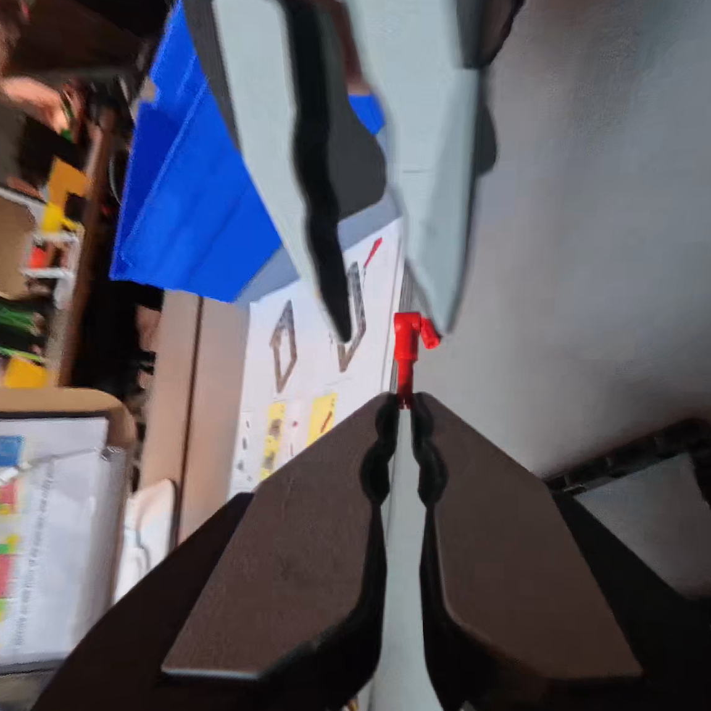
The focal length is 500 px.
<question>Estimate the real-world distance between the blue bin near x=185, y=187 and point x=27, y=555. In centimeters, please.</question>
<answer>Approximately 32.4 centimeters.</answer>
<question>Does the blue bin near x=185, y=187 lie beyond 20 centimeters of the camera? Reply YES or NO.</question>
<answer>YES</answer>
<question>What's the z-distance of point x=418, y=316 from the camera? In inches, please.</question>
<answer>It's 6.2 inches away.</answer>
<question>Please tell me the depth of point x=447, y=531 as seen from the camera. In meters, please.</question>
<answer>Around 0.081 meters.</answer>
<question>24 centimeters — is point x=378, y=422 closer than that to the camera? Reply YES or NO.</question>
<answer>YES</answer>
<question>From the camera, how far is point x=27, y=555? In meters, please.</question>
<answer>I'd say 0.422 meters.</answer>
